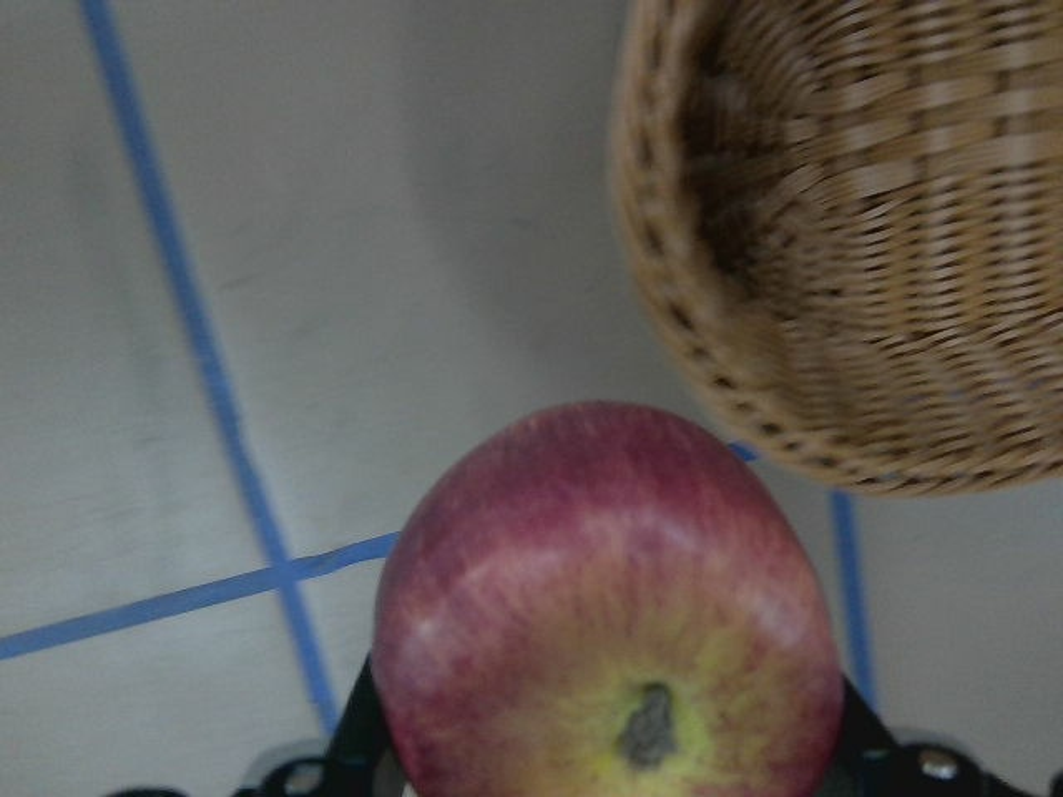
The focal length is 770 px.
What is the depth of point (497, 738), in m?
0.109
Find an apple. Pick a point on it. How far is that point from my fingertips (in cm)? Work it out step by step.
Where the fingertips would meet: at (591, 676), depth ≈ 16.0 cm
Apple: at (603, 621), depth ≈ 10.4 cm
Ahead = object depth − fingertip depth = 10.4 − 16.0 = -5.6 cm
Right of the fingertips ≈ -0.3 cm
Down from the fingertips ≈ -2.8 cm
Distance = √(ahead² + right² + down²) = √((-5.6)² + (-0.3)² + (-2.8)²) = 6.3 cm
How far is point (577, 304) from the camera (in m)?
0.304
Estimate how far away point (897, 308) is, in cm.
30.8
